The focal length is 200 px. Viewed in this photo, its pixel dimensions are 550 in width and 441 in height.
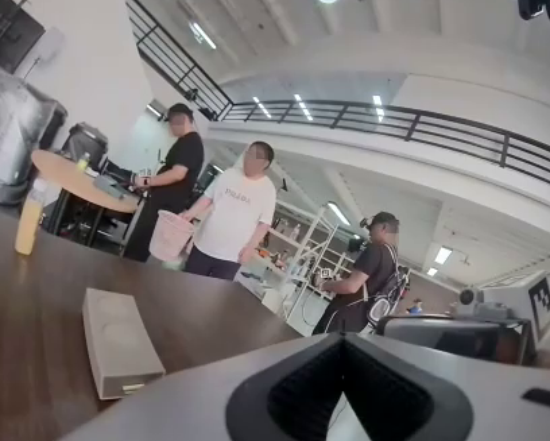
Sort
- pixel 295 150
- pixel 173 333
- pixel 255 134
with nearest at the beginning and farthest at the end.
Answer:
pixel 173 333
pixel 295 150
pixel 255 134

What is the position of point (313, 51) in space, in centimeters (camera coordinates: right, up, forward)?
(59.1, 366.3, 371.1)

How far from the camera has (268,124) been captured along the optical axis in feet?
11.689

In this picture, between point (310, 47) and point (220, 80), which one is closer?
point (310, 47)

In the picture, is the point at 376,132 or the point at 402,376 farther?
the point at 376,132

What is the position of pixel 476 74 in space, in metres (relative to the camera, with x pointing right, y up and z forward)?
(2.832, 2.375, 1.737)

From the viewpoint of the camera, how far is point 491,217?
1.326 meters

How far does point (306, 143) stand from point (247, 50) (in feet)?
13.912

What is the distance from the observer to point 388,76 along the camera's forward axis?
277.2 cm

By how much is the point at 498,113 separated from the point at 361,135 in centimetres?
197.3

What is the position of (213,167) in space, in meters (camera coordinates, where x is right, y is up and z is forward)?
(-1.785, 1.490, 5.965)

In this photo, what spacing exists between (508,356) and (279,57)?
5.795m

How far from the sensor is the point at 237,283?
1208mm

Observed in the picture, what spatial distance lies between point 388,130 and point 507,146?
1556 millimetres

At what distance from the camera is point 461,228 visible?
7.296 ft

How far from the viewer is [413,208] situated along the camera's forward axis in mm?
2758

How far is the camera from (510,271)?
2.086 metres

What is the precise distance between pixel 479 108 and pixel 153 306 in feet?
12.103

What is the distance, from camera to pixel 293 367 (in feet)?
0.231

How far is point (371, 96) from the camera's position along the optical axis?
3236 millimetres

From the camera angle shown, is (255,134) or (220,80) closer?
(255,134)

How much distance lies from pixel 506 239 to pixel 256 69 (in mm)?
6211

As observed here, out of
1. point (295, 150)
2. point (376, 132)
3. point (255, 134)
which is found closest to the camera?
point (376, 132)
